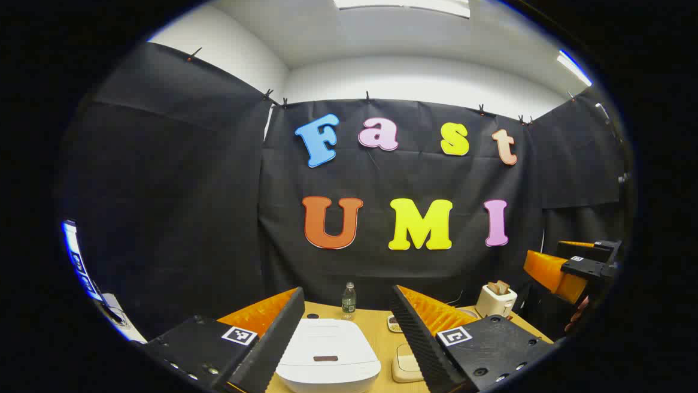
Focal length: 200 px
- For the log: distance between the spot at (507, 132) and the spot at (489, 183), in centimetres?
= 41.6
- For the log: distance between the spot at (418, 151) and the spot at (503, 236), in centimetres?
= 70.2
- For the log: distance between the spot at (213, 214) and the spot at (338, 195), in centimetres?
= 61.8
